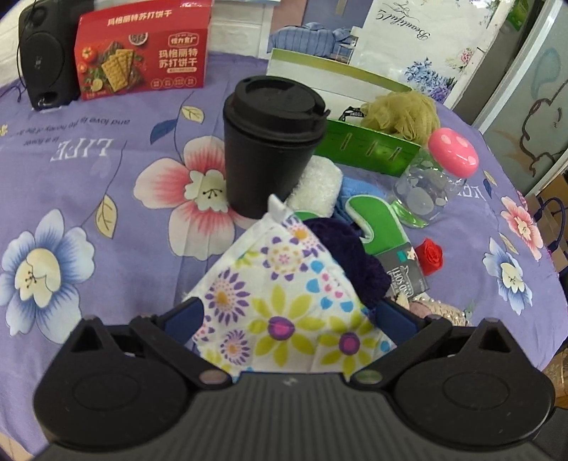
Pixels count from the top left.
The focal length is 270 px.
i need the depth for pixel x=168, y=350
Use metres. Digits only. 0.068
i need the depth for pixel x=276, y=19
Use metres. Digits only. 0.373
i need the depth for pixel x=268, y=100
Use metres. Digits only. 0.176
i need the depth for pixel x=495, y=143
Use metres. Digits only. 0.672
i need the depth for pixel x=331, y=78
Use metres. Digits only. 0.418
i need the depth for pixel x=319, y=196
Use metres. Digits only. 0.246
